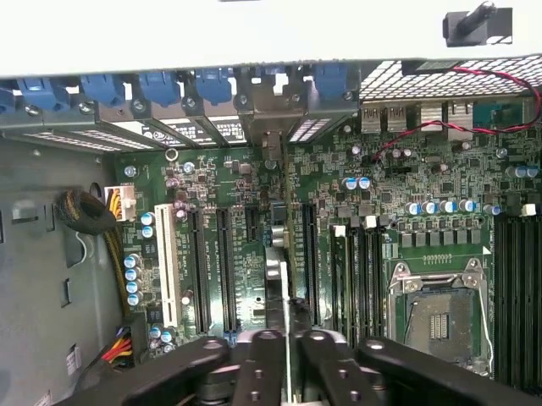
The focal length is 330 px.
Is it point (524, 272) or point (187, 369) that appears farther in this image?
point (524, 272)

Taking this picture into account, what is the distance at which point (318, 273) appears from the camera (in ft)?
0.800

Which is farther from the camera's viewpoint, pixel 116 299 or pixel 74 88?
pixel 116 299

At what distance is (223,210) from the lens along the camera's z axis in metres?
0.234

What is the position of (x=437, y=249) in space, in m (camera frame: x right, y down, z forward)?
(0.124, 0.031, 0.247)

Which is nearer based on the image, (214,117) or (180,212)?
(214,117)

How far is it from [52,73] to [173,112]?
0.048 m

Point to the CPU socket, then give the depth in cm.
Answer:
[436,313], 24.8 cm

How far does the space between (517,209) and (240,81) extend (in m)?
0.223

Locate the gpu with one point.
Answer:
(276, 272)

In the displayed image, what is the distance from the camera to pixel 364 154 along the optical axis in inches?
9.45

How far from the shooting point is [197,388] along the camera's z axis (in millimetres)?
93

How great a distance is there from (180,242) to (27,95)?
0.142m

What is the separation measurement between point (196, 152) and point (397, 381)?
192mm

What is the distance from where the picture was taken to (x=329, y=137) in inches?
9.42

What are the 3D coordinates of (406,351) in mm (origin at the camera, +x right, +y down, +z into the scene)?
(40, 43, 98)

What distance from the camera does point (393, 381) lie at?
0.305ft

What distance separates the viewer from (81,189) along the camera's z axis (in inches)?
8.04

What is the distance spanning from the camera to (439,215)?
0.804ft
